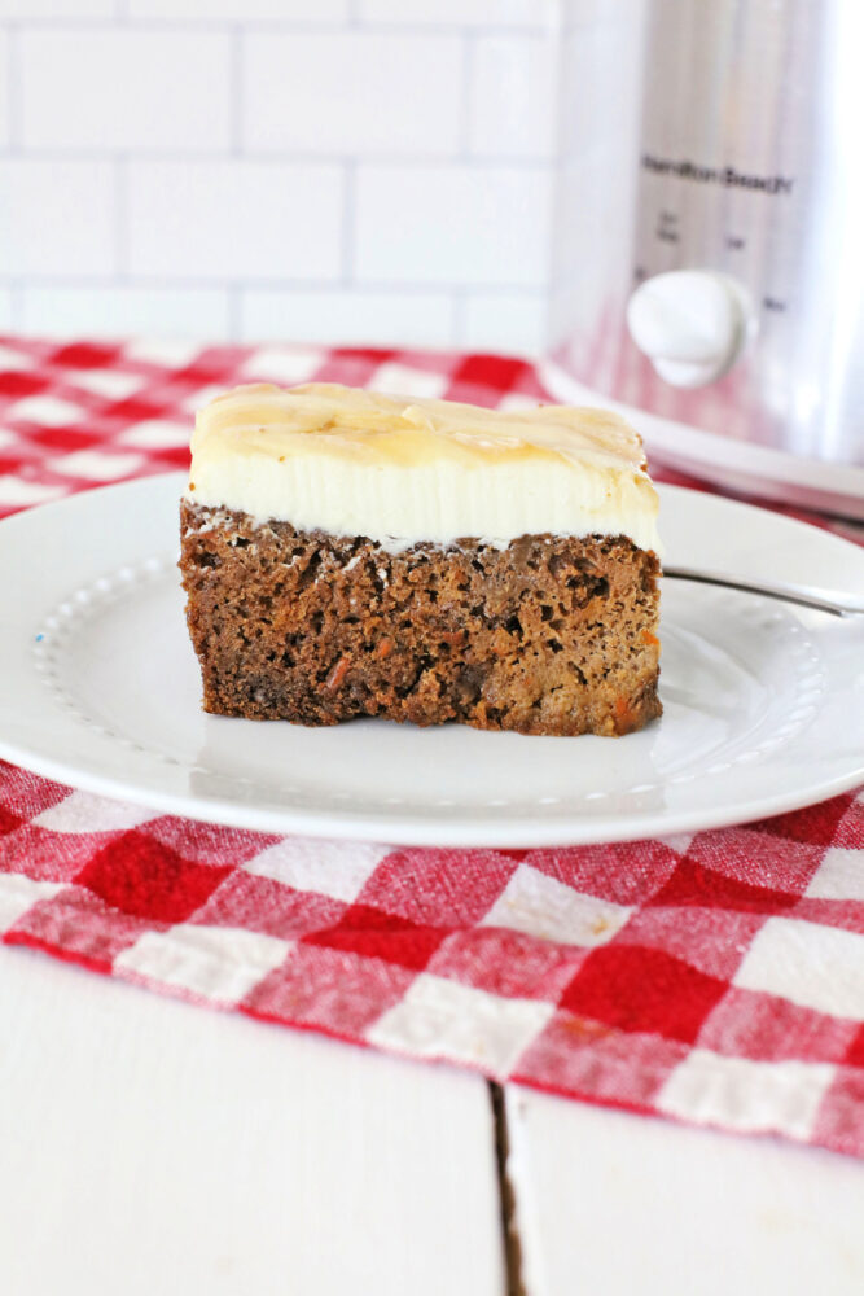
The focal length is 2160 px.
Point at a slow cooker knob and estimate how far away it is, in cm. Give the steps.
Pixel: (689, 324)
Opposite edges: (628, 302), (744, 345)
Apparent size = √((744 - 628)² + (345 - 302)²) = 124 px
True size ≈ 4.0 cm
Depth = focal length × true size / apparent size = 2160 × 4.0 / 124 = 69.7 cm
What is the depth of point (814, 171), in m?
0.686
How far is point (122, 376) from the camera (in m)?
0.920
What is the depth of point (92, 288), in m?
0.988
